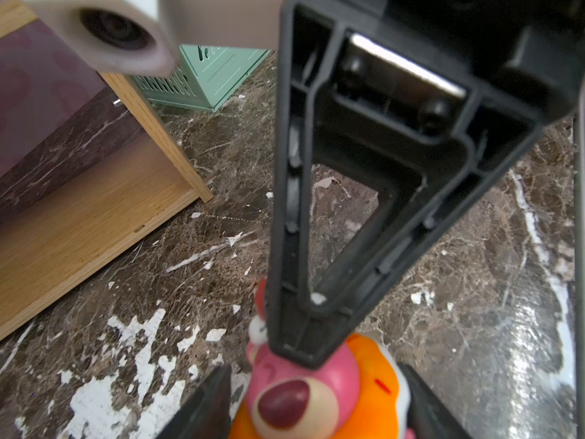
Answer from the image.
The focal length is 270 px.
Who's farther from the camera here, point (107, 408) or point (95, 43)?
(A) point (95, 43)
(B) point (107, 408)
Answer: (B)
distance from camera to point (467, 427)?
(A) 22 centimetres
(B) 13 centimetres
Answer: (B)
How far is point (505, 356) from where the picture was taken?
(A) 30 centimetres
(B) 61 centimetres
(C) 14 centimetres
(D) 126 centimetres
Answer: (C)
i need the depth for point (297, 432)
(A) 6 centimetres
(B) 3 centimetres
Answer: (A)
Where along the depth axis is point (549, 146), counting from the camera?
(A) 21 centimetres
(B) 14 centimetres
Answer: (A)
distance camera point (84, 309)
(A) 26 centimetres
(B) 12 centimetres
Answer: (A)
